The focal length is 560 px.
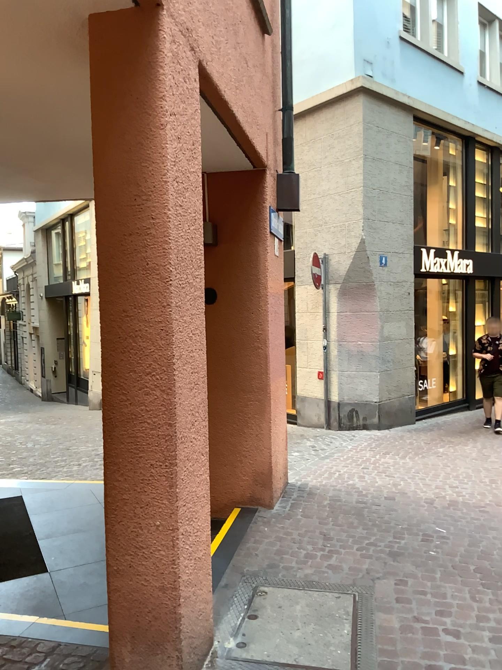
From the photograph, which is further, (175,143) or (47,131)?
(47,131)

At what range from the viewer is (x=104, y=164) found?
2.07 m

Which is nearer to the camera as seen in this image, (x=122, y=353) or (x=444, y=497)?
(x=122, y=353)

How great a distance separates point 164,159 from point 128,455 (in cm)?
113

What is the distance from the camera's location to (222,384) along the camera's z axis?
459 cm

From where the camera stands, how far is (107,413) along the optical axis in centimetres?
214

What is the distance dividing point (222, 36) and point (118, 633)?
2.93m

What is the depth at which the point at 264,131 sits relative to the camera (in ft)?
14.3

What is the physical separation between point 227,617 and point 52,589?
1.28 m

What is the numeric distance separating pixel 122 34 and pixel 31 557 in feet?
11.0

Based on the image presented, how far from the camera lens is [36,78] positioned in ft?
8.56

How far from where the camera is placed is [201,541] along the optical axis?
2.22 metres

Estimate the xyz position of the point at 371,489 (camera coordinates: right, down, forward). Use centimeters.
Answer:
(108, 144, 496)

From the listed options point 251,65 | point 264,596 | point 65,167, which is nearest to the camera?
point 264,596

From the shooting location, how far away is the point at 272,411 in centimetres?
455

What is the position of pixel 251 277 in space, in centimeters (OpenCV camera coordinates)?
(1, -40, 445)

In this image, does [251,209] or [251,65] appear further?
[251,209]

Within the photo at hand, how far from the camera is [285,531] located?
3.97 metres

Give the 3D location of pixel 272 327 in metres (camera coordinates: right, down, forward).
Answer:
(0.18, 0.00, 4.47)

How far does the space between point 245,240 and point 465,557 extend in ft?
8.92

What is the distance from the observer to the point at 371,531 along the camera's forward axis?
13.0 ft

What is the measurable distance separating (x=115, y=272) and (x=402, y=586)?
2.39 metres

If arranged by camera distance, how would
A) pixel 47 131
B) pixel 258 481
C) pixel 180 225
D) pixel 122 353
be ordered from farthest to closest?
1. pixel 258 481
2. pixel 47 131
3. pixel 180 225
4. pixel 122 353
